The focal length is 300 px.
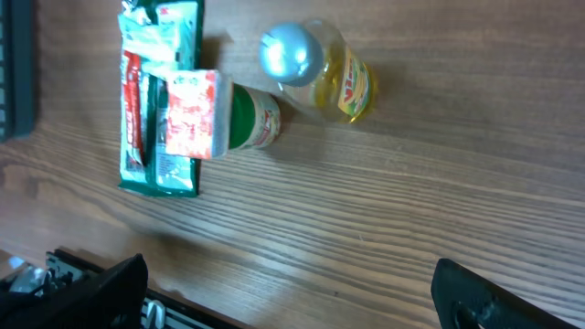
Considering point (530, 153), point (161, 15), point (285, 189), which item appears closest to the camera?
point (530, 153)

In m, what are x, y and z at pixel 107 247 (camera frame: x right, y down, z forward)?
(-0.303, 0.139, 0.489)

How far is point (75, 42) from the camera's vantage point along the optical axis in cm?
48.3

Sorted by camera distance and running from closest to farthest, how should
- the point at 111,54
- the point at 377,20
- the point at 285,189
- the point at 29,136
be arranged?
the point at 377,20 → the point at 285,189 → the point at 111,54 → the point at 29,136

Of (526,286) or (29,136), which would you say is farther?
(29,136)

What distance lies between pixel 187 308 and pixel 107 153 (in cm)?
27.1

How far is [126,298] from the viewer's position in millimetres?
83

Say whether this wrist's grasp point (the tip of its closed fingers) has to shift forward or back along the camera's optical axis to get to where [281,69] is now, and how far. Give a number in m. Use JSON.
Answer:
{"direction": "forward", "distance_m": 0.061}

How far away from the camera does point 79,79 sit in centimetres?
48.4

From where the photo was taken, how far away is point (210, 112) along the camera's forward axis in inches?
9.56

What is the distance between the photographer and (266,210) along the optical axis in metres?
0.35

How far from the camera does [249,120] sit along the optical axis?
0.891ft

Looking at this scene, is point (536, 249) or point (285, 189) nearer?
point (536, 249)

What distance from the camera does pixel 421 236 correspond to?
0.28 metres

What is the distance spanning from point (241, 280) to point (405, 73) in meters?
0.31

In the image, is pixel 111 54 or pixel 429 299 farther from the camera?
pixel 111 54

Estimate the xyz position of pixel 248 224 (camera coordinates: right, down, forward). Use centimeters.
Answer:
(-5.1, 7.5, 36.7)

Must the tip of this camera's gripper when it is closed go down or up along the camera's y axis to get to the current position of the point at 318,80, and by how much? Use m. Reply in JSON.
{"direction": "up", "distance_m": 0.084}

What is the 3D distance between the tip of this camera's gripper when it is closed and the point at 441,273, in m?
0.05

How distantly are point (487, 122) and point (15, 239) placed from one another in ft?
2.80

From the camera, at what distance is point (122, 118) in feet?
1.39

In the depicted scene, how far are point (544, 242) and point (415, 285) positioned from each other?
0.11 metres

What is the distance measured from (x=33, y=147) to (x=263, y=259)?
1.700 feet

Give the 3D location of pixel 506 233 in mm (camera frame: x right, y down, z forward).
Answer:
(189, 61, 256)

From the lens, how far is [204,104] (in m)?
0.24

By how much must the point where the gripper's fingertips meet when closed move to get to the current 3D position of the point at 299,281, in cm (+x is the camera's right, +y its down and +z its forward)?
(1.2, 10.2, 24.9)

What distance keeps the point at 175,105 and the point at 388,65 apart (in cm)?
20.0
